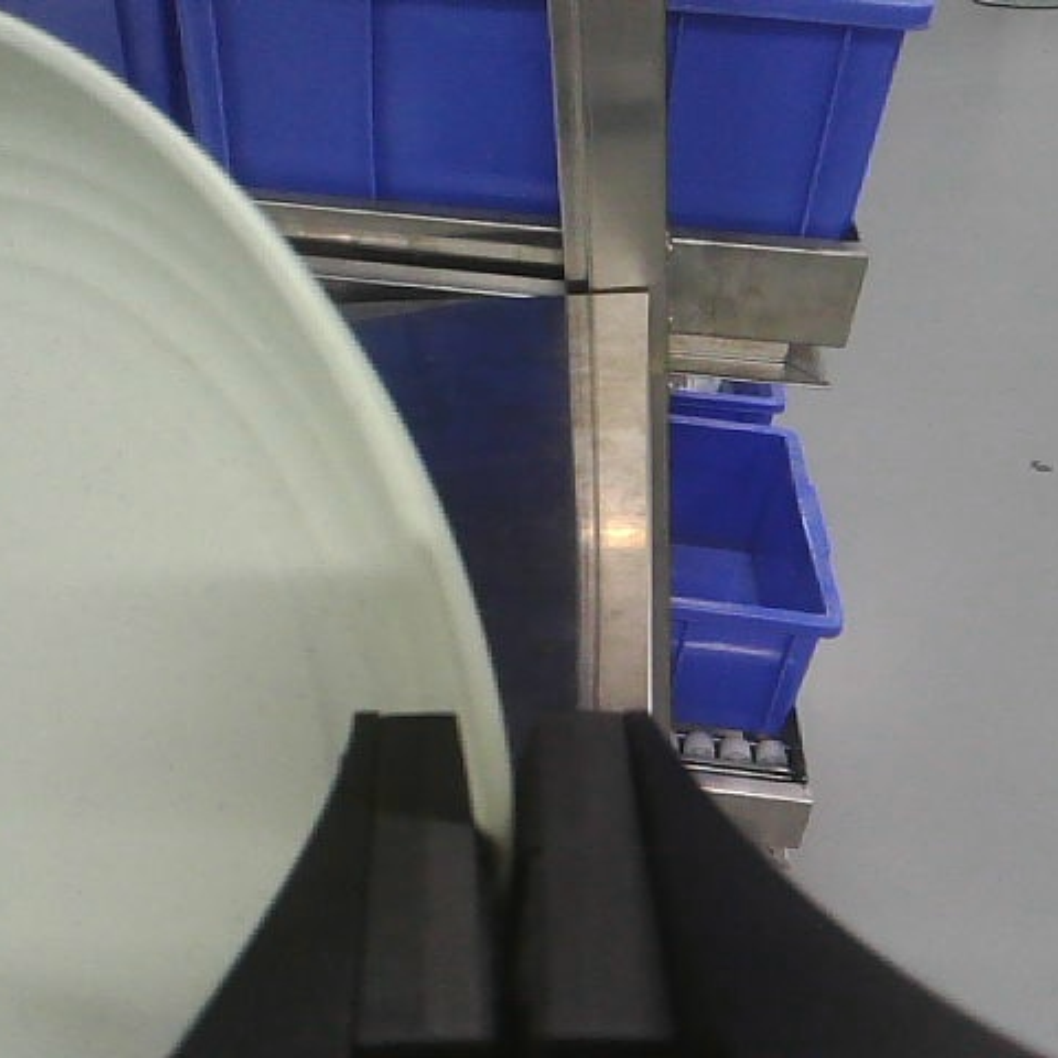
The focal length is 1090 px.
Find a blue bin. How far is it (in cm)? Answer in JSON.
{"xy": [737, 655], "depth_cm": 110.9}
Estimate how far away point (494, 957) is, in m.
0.082
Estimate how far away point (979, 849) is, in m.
1.236
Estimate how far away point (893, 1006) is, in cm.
6.7
